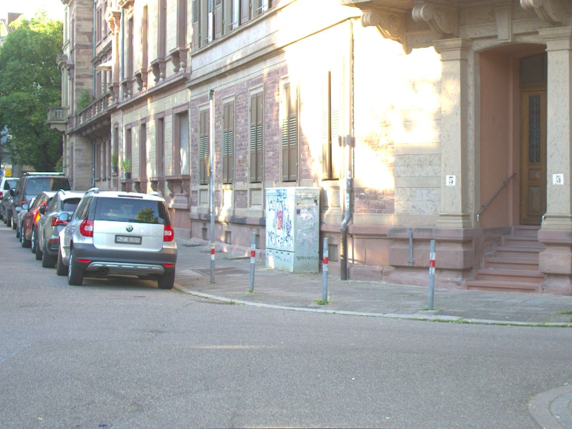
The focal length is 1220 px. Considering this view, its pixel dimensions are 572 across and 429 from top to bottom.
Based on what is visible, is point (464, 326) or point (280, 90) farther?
point (280, 90)

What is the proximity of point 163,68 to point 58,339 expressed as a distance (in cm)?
3148

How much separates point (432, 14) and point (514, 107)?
6.71ft

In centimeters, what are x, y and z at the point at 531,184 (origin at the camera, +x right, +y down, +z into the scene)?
(416, -51, 2072)

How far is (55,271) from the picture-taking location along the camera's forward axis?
1970cm

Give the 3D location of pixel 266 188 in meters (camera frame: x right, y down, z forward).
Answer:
(-0.46, -0.59, 28.30)

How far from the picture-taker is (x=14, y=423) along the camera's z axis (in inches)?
287

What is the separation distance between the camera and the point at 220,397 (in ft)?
27.3

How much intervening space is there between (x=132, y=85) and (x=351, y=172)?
1103 inches

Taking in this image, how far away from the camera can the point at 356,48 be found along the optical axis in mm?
21872

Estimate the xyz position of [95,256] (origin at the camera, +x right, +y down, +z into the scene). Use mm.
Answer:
(-3220, 707, 20745)

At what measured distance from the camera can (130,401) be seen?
8.09m

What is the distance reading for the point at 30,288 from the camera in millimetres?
16494

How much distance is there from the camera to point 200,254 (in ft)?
81.5

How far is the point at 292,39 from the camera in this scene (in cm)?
2598

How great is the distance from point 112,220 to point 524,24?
736 centimetres

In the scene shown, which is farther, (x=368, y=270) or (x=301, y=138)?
(x=301, y=138)

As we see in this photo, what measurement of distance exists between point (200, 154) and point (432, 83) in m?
15.8

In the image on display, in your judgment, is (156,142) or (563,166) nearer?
(563,166)

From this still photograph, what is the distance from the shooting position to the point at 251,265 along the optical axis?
22.1m

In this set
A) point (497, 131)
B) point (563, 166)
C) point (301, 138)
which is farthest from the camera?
point (301, 138)

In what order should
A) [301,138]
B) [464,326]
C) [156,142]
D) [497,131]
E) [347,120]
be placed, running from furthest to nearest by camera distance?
[156,142] > [301,138] > [347,120] > [497,131] > [464,326]

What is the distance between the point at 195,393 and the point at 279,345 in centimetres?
228
